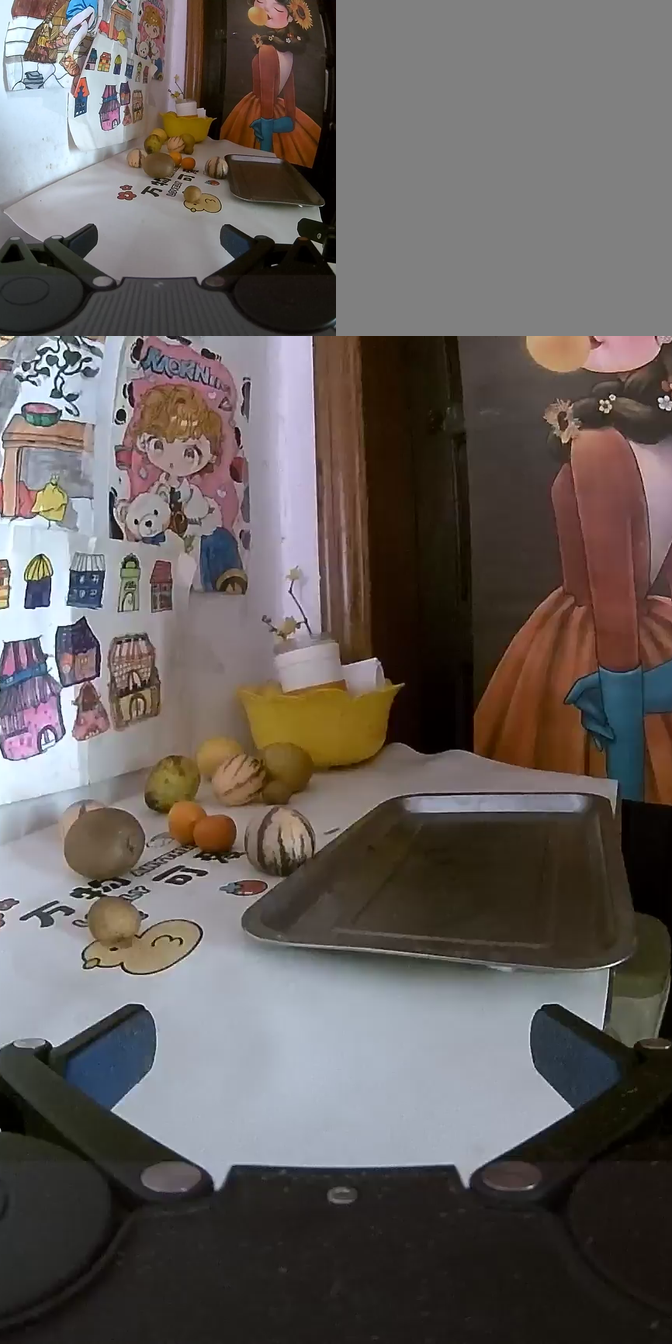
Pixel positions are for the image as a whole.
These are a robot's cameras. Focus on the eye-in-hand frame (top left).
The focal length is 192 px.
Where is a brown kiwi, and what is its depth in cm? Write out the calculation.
Location: (158, 165)
Edge pixels: (142, 165), (175, 165)
Apparent span = 175 - 142 = 33 px
Actual span ≈ 6.5 cm
Depth = focal length · actual span / apparent span = 192 · 6.5 / 33 = 37.8 cm
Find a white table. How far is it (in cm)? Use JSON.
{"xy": [147, 227], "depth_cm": 23.7}
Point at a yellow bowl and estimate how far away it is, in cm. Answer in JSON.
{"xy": [187, 126], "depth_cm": 64.5}
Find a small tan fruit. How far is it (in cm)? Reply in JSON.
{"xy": [192, 194], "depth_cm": 29.3}
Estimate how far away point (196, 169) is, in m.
0.447
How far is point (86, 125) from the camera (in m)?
0.369
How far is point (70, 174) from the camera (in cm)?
36.2
